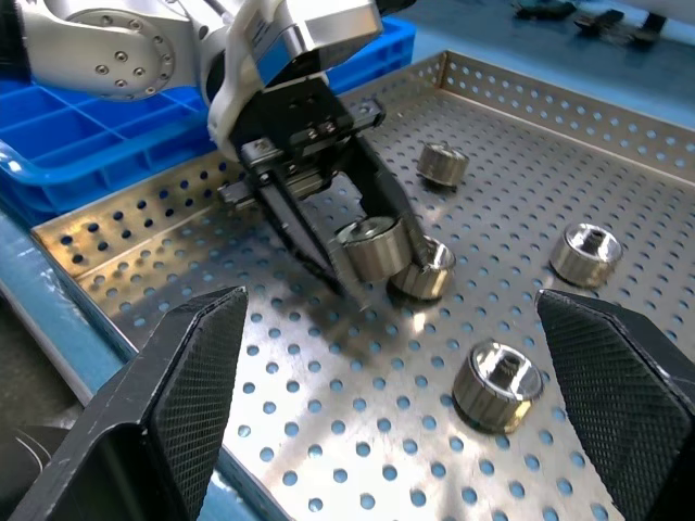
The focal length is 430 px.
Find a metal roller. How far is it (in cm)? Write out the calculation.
Pixel: (497, 384)
Edge pixels: (475, 426), (518, 350)
Apparent size = √((518 − 475)² + (426 − 350)²) = 87 px
Real size ≈ 4.1 cm
Depth = focal length × real size / apparent size = 430 × 4.1 / 87 = 20.3 cm
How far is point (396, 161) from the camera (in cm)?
35.8
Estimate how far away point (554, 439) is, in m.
0.195
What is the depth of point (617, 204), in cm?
32.4
